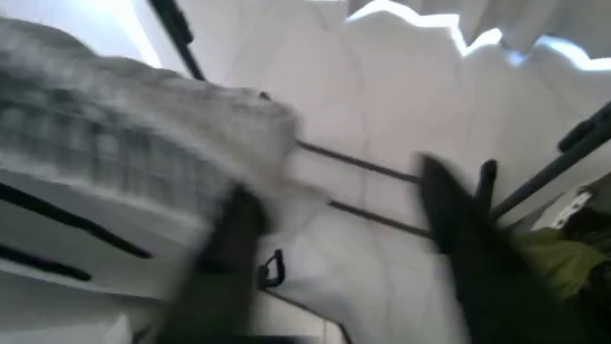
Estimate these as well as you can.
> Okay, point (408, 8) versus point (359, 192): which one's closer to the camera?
The closer one is point (359, 192).
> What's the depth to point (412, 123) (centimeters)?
110.9 centimetres, roughly.
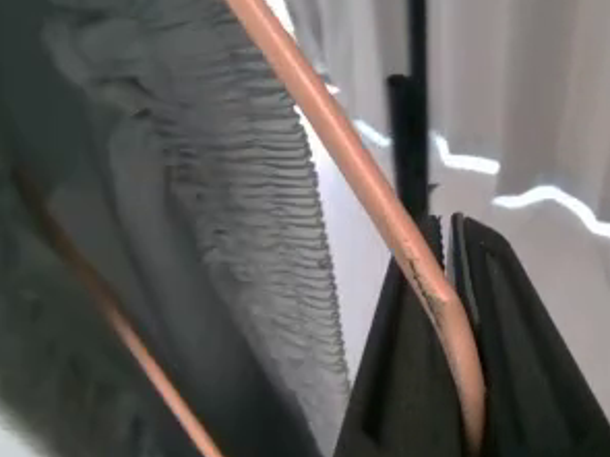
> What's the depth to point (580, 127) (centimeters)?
138.9 centimetres, roughly.
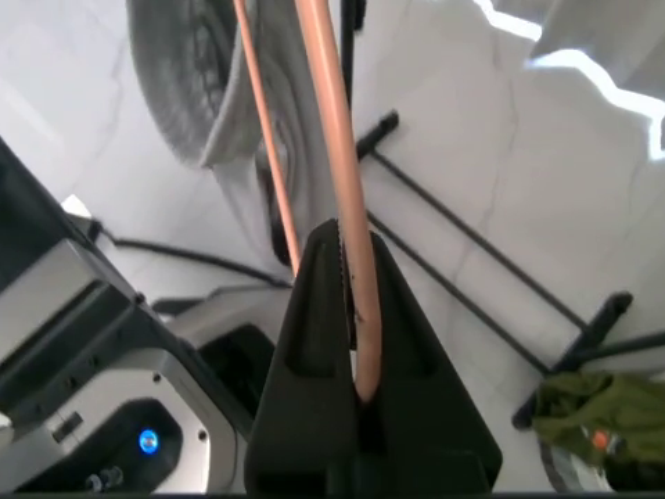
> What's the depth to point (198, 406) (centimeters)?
35.6 centimetres, roughly.
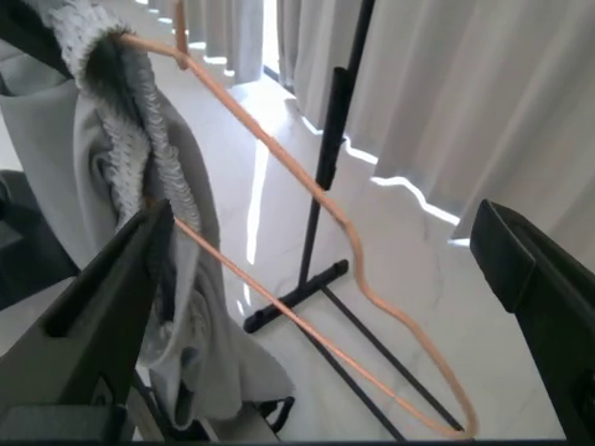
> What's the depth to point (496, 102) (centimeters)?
121.0 centimetres, roughly.
